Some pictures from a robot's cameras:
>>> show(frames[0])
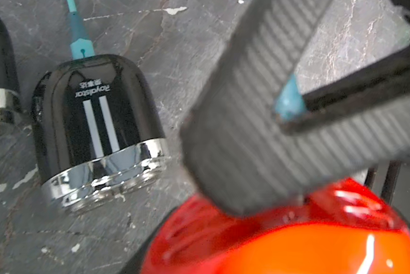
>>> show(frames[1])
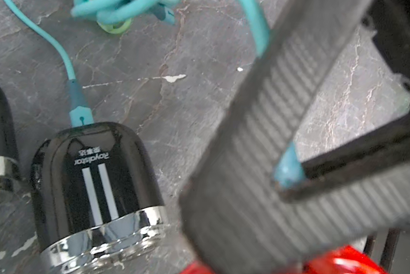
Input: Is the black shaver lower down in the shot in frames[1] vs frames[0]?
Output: Yes.
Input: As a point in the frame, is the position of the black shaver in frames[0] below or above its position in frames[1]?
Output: Above.
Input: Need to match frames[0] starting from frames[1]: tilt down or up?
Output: Down.
